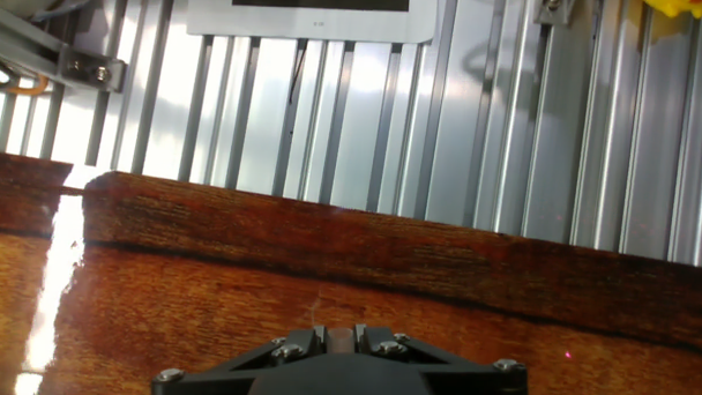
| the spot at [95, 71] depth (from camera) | 43.2 cm |
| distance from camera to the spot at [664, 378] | 41.4 cm |
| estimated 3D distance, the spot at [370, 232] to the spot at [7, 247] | 30.4 cm |
